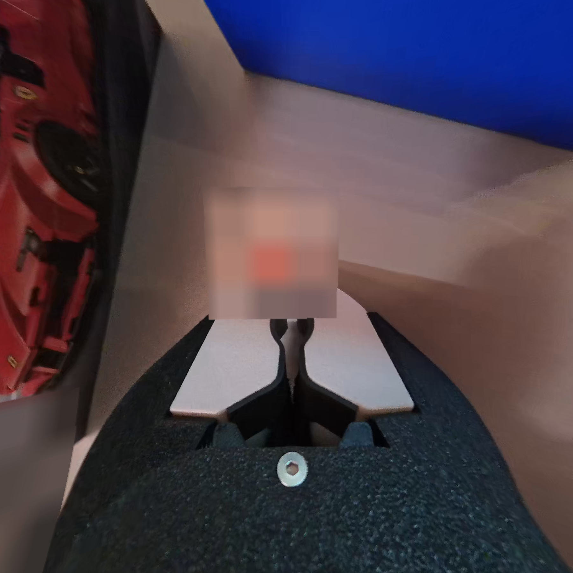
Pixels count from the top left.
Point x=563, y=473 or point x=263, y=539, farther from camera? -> point x=563, y=473
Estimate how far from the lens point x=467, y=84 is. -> 10.8 cm
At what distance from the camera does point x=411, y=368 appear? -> 7.3 cm
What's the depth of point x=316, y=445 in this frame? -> 14.4 cm
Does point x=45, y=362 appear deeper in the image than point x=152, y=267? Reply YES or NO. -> NO
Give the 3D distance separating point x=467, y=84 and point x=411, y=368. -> 12.1 cm
